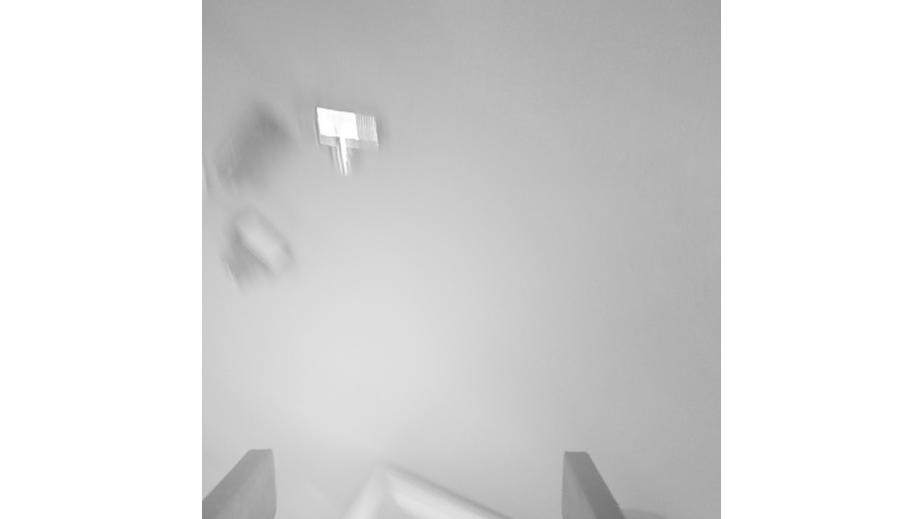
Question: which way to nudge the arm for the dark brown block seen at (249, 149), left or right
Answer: left

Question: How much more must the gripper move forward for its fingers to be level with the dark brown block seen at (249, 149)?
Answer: 21.2 centimeters

